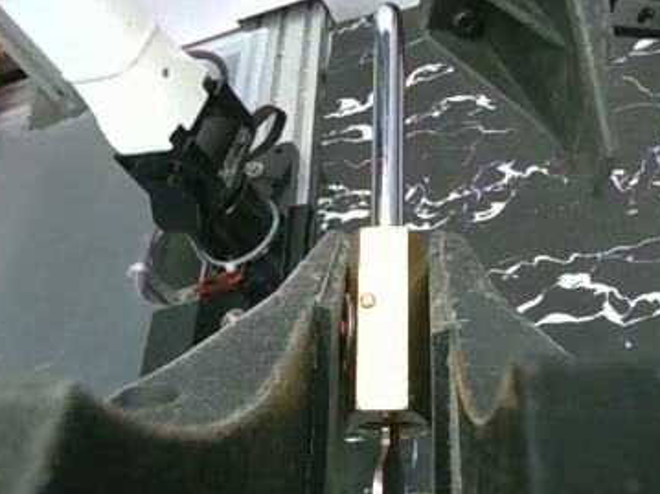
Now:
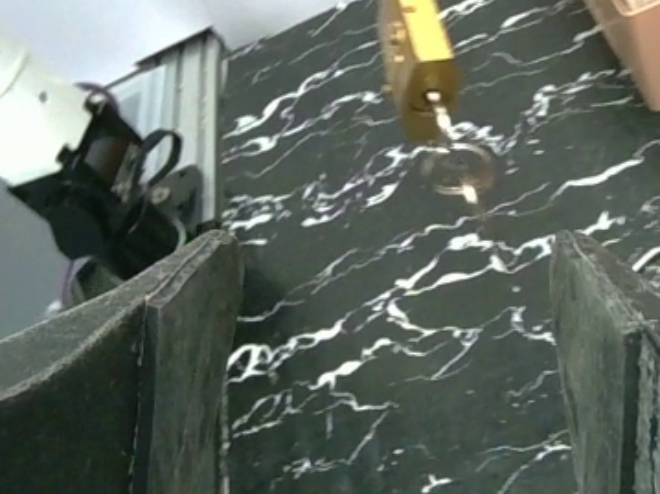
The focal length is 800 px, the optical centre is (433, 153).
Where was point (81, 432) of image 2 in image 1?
on the gripper
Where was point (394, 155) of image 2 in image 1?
[505, 170]
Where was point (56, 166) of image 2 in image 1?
[167, 145]
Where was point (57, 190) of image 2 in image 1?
[164, 167]
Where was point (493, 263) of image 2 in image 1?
[605, 310]
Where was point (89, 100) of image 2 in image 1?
[208, 77]
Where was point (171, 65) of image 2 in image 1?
[274, 29]
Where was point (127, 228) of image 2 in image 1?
[225, 210]
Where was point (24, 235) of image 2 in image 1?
[111, 183]
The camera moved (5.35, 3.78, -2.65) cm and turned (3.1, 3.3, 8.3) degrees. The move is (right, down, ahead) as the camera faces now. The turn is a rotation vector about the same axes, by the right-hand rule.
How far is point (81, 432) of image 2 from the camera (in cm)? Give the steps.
In image 1: it moves with the camera, so can't triangulate
Depth ~ 8.0 cm
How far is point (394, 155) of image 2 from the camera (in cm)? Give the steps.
In image 1: (505, 170)
Lens distortion: small
Corrected for the turn = (505, 170) rotated by (-3.1, -3.3, -8.3) degrees = (464, 206)
Shift in x = 464 - 394 = 70 px
Pixels from centre = 464 - 433 = 31 px
Depth = (focal length * move right - pixels from centre * move ahead) / shift = (800 * 5.35 - 31 * (-2.65)) / 70 = (4280 - (-82.15)) / 70 = 4362.15 / 70 = 62.3 cm
